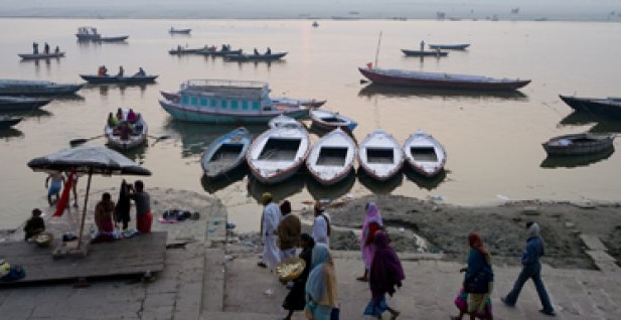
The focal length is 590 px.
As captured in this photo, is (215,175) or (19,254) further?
(215,175)

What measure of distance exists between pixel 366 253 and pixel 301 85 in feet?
116

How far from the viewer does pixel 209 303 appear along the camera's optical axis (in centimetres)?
861

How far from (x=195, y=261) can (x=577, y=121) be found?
90.0 feet

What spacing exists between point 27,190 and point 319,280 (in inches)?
567

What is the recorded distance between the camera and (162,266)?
353 inches

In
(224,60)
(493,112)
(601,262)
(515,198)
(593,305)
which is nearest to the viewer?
(593,305)

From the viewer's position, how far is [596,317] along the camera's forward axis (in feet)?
28.3

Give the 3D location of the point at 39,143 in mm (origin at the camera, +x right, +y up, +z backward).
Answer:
(-11461, 703, -25003)

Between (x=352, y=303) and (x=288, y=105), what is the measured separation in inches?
852

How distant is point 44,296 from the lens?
8.35m

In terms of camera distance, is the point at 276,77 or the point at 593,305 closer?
the point at 593,305

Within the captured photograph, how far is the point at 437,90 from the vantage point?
40.5 meters

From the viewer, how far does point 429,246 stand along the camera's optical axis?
40.6 feet

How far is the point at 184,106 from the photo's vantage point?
2796 centimetres

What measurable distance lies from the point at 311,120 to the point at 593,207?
50.0 ft

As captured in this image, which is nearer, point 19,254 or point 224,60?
point 19,254

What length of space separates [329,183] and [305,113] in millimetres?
10849

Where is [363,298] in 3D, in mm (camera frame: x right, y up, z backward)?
(816, -2117, -9045)

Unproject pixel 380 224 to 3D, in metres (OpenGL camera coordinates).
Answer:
(1.08, -0.99, -9.06)

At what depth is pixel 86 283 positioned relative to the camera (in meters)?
8.64

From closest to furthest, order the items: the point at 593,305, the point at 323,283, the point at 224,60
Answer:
the point at 323,283
the point at 593,305
the point at 224,60

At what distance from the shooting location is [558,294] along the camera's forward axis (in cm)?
943
